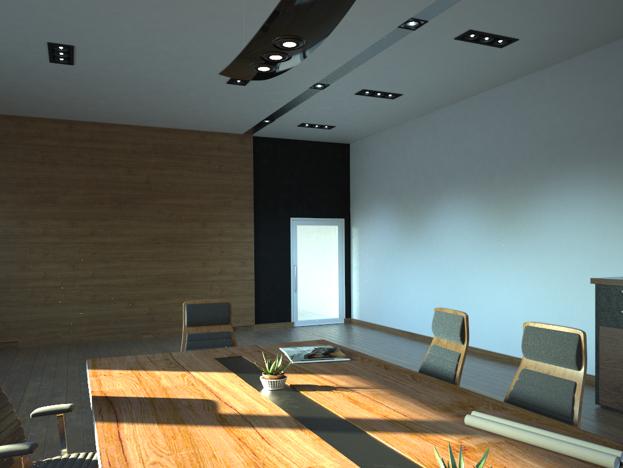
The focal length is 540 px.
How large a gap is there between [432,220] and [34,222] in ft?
21.1

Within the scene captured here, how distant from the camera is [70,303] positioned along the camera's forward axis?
8.98 m

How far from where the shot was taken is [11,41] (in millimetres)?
5584

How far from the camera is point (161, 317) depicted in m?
9.58

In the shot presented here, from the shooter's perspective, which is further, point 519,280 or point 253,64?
point 519,280

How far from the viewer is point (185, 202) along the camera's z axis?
9.73m

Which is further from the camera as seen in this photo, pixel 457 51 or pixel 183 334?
pixel 457 51

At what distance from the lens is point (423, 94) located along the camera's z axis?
767 centimetres

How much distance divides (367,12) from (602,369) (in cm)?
401

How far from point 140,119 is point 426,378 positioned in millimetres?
7502

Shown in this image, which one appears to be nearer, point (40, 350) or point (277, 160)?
point (40, 350)

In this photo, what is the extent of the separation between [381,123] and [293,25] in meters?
7.18

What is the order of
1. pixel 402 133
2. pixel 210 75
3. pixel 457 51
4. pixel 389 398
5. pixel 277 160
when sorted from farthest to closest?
pixel 277 160
pixel 402 133
pixel 210 75
pixel 457 51
pixel 389 398

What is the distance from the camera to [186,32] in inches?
213

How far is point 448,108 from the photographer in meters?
8.25

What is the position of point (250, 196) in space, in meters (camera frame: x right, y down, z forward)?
(-1.15, -1.18, 10.23)

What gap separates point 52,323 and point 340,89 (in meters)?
5.94

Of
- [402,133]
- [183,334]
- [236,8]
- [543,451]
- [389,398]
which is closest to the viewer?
[543,451]

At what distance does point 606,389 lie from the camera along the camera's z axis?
5063 millimetres

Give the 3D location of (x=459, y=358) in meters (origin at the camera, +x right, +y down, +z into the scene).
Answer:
(0.94, 0.63, 3.42)

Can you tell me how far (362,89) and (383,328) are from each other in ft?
14.8

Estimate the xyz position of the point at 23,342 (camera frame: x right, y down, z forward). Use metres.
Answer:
(-4.64, 1.35, 8.68)

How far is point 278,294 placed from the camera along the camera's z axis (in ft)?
34.7
